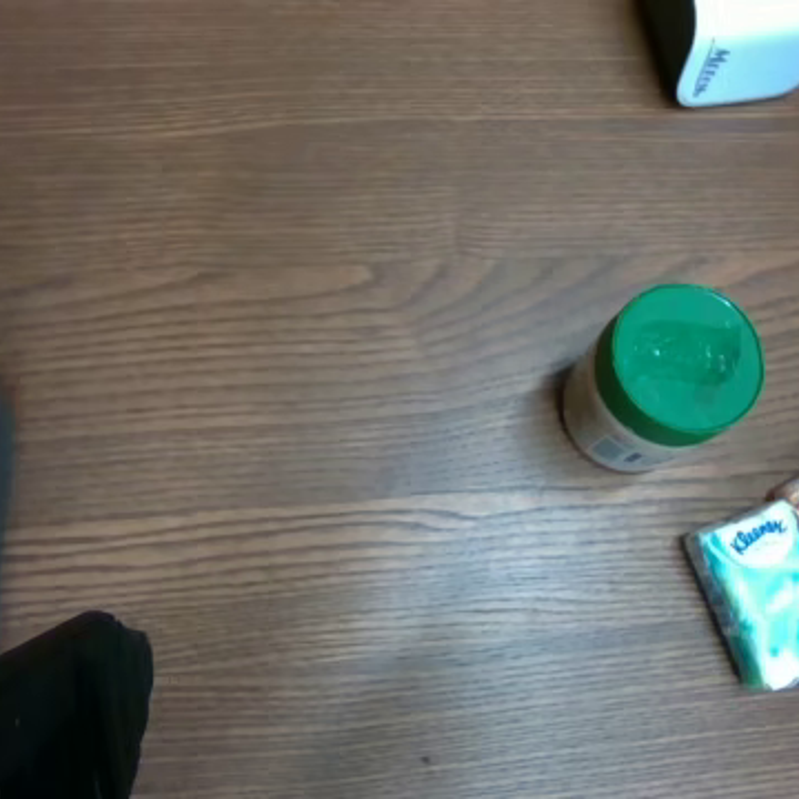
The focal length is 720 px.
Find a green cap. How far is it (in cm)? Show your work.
Location: (682, 351)
Opposite edges: (623, 423), (737, 308)
Apparent size = √((737 - 623)² + (423 - 308)²) = 162 px
Actual size ≈ 6.9 cm
Distance from the camera = focal length × actual size / apparent size = 720 × 6.9 / 162 = 30.7 cm
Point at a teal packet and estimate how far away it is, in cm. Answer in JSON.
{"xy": [760, 567], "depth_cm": 32.7}
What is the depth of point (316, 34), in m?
0.413
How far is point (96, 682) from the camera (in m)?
0.086
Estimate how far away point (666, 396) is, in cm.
28.6
